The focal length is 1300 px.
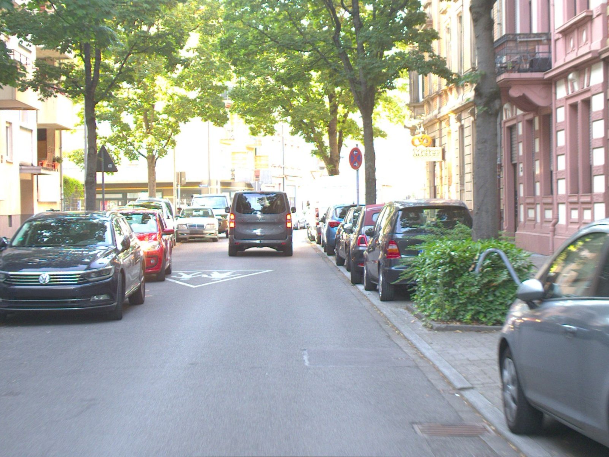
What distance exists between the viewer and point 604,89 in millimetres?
25685

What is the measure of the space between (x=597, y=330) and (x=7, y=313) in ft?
37.9

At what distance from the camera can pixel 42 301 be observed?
16.8 metres

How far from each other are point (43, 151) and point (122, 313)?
3019 cm

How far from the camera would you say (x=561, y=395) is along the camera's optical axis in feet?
25.5

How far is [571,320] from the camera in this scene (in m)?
7.48

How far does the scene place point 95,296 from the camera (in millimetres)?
16976

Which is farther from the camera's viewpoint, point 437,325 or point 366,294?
point 366,294

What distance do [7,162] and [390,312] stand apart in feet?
78.4

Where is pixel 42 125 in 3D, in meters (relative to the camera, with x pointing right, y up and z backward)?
(-9.36, 3.66, -46.42)

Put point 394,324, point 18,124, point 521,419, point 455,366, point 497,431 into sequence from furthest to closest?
point 18,124
point 394,324
point 455,366
point 497,431
point 521,419

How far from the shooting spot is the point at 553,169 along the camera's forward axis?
31066 mm

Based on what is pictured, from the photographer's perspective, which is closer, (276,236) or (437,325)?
(437,325)

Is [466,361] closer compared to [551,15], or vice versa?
[466,361]

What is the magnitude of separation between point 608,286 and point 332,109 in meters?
43.5

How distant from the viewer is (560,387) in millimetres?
7663

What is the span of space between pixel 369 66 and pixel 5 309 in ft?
76.2

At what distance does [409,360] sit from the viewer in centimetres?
1332

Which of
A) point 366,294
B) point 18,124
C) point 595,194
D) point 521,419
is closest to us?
point 521,419

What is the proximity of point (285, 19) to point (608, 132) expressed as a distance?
41.7 feet

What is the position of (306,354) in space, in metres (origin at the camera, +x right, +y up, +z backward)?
(0.02, -1.33, -13.89)

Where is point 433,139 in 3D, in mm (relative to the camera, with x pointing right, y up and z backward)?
(4742, 3258, -47977)

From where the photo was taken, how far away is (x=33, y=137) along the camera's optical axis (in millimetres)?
44468
